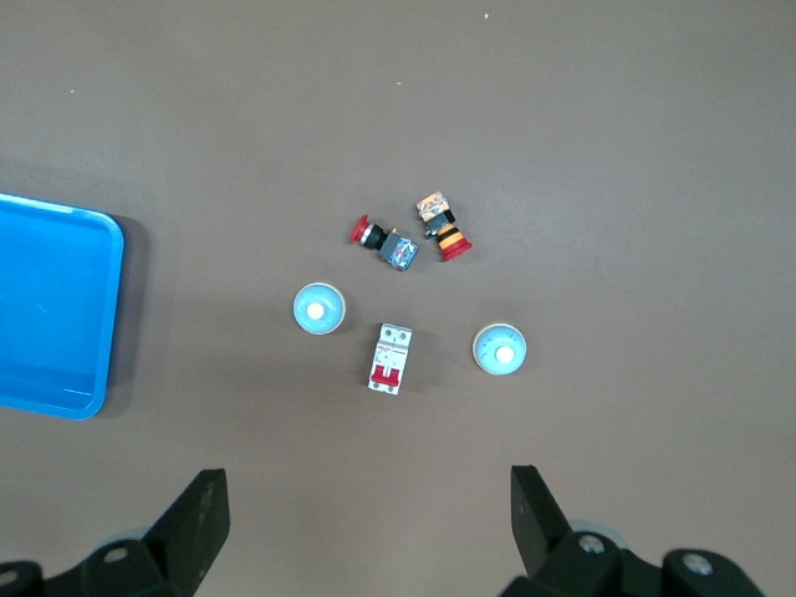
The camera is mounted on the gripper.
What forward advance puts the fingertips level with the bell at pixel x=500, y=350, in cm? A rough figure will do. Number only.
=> 39
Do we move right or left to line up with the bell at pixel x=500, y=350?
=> right
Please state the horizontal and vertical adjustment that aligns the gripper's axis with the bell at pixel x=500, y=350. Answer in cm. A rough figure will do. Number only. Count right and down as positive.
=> 13, 4
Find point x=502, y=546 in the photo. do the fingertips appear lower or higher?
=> higher
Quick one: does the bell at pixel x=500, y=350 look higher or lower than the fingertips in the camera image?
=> higher
